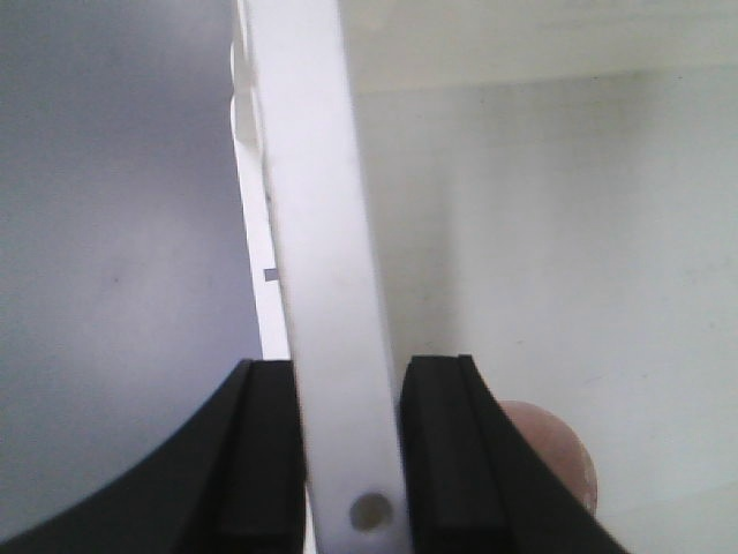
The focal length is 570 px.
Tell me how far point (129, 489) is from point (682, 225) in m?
0.374

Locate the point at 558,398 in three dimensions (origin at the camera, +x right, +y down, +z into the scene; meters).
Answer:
(0.118, 0.086, 0.333)

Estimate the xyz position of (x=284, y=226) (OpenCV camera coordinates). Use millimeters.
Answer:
(-11, -4, 88)

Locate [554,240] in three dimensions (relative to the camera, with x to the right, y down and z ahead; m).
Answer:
(0.119, -0.007, 0.343)

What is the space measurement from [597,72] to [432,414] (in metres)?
0.331

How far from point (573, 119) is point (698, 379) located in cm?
17.6

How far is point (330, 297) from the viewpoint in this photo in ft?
0.288

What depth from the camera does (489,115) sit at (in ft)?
1.135

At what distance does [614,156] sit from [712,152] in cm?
6.9

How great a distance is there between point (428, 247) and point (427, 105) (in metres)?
0.085

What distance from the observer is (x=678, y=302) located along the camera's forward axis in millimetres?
353

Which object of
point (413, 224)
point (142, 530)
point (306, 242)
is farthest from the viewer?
point (413, 224)

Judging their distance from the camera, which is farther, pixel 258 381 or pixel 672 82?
pixel 672 82

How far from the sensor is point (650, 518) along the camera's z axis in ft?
1.093

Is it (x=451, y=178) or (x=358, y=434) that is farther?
(x=451, y=178)

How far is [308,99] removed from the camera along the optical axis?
0.294 ft

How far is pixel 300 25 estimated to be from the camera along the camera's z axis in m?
0.089

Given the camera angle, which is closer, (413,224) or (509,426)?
(509,426)

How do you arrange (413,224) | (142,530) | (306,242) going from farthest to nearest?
(413,224)
(306,242)
(142,530)

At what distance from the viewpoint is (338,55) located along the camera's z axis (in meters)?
0.091

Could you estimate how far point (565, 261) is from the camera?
0.342 m

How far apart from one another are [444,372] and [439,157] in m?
0.254

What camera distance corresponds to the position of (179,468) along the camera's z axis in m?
0.077
